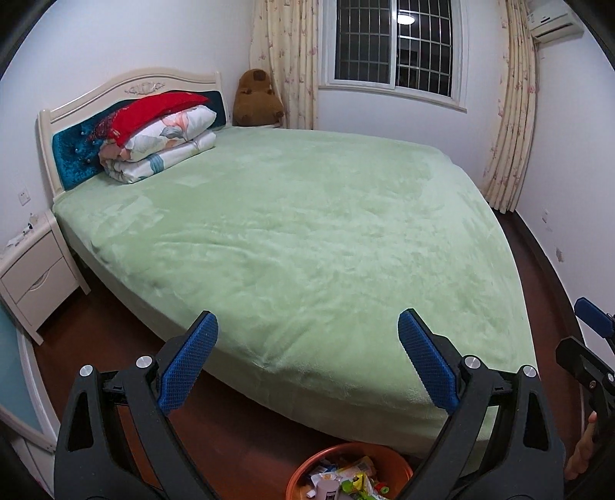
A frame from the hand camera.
Length of the straight line joining the green cover @ x=308, y=231 and the spot at pixel x=354, y=69? [metres]
Looks like 2.54 m.
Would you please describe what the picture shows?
The picture shows a large bed with a light green cover and folded bedding near its headboard, with a nightstand on the left, a curtained window behind, and black gripper fingers with blue pads in the foreground.
Judging from the image, how far is the spot at pixel x=212, y=92 from the red pillow @ x=152, y=111? [metres]
About 1.15 m, straight-line.
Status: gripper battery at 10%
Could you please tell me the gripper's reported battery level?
The gripper's battery is reported at 10%.
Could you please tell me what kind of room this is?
It is a bedroom.
